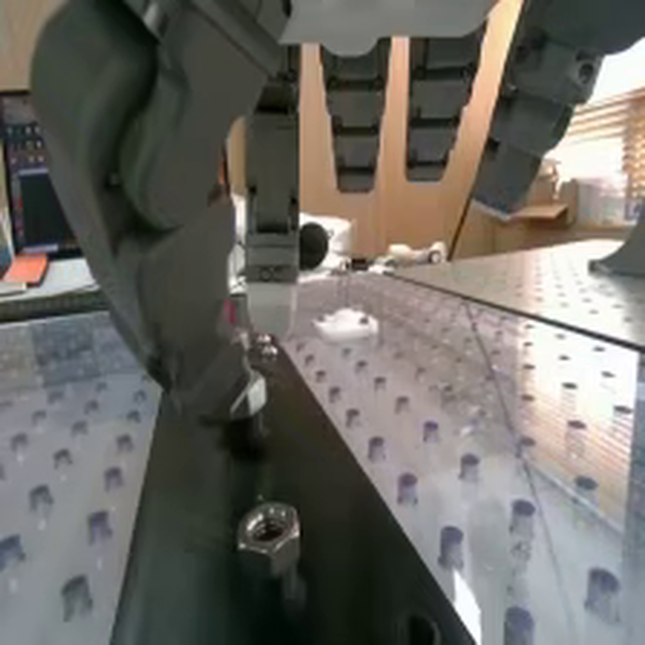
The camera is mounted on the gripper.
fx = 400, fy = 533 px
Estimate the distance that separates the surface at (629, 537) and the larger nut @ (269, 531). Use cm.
roughly 9.4 cm

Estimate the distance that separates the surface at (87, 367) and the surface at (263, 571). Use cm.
roughly 25.0 cm

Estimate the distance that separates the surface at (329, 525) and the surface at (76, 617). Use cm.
roughly 6.5 cm

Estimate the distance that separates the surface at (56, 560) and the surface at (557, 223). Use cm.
roughly 323.2 cm

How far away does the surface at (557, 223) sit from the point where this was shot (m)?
The camera is 2.789 m from the surface at (557, 223).

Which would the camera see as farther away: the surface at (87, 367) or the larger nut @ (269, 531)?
the surface at (87, 367)

